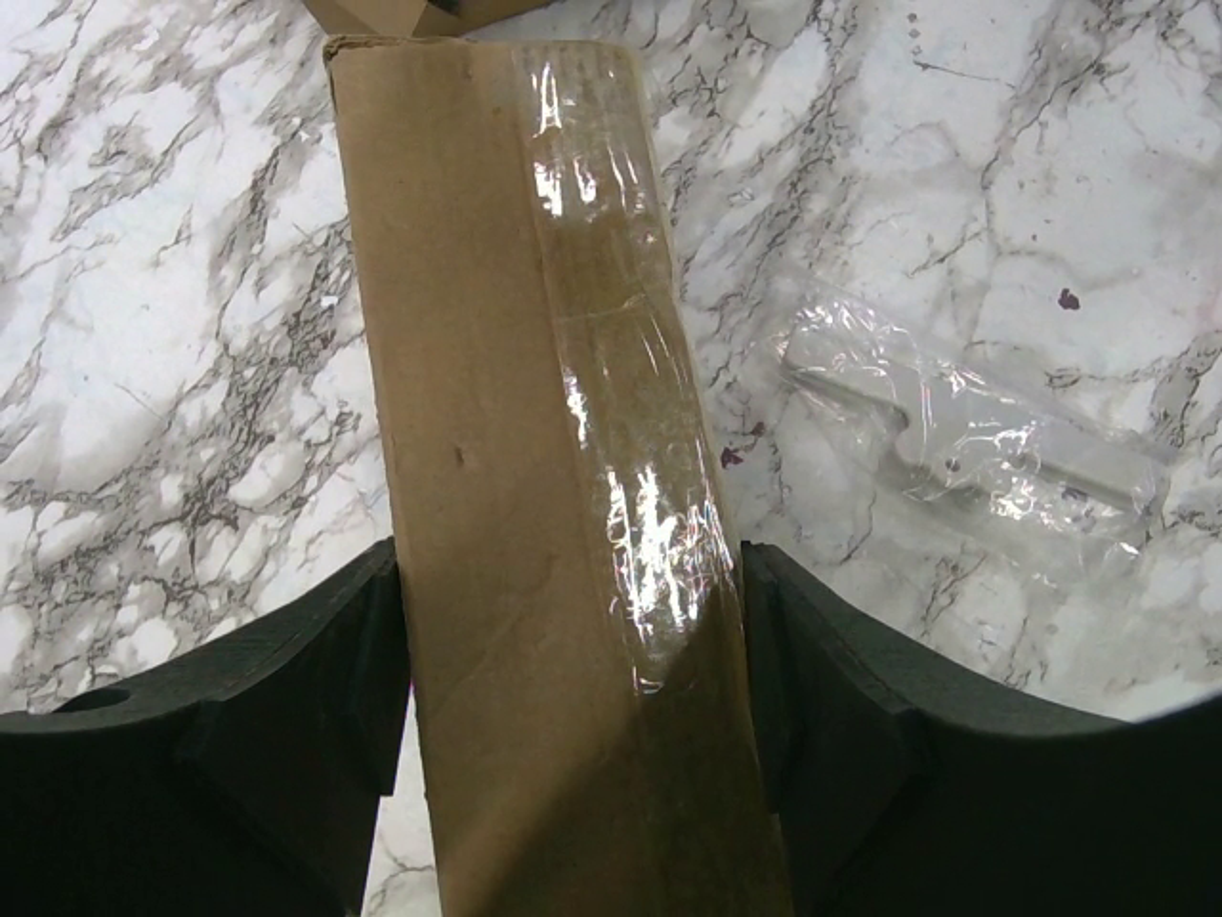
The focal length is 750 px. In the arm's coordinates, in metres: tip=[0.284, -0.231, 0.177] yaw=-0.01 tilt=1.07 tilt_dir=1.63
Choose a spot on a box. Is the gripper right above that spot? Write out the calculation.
Box: at (562, 543)
Going straight down, the gripper lands at: (583, 562)
Gap right in the picture ≈ -0.001 m
Gap up in the picture ≈ 0.002 m
Picture right, in the arm's axes = (cos(yaw), sin(yaw)) = (cos(-0.01), sin(-0.01)) = (1.000, -0.010)
Picture up, in the arm's axes = (-sin(yaw), cos(yaw)) = (0.010, 1.000)
Move = gap right · picture right + gap up · picture up = -0.001 · (1.000, -0.010) + 0.002 · (0.010, 1.000) = (-0.001, 0.002) m
New position = tip + move = (0.284, -0.231) + (-0.001, 0.002) = (0.283, -0.229) m
Distance to move = √((-0.001)² + 0.002²) = 0.002 m
Lined up (within 0.02 m)? 0.002 < 0.02, so yes
